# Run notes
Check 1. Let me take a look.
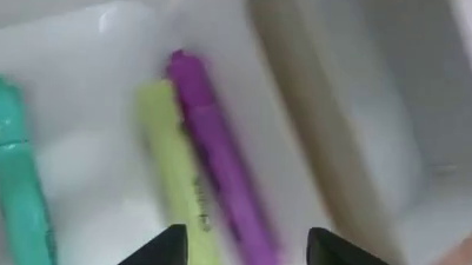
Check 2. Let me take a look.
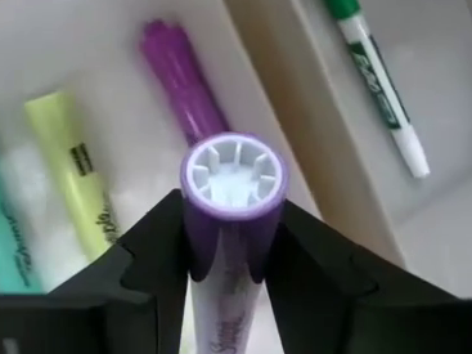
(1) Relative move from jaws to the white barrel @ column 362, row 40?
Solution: 0.066 m right / 0.034 m up / 0.095 m forward
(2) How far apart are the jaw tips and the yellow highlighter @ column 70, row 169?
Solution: 0.072 m
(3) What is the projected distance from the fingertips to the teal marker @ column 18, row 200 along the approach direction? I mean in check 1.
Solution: 0.042 m
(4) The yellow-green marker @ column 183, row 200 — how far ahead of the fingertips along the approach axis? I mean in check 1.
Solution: 0.068 m
